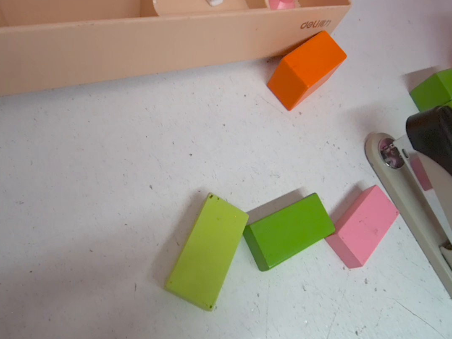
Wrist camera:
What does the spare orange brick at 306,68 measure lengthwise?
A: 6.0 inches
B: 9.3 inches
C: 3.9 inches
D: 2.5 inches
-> D
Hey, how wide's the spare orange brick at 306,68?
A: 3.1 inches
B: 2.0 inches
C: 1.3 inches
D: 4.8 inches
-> C
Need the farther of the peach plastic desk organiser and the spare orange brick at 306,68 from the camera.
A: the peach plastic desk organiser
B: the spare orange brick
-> B
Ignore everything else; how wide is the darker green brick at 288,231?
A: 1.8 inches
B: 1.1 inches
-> B
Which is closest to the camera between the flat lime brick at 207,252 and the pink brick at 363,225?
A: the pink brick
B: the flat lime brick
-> B
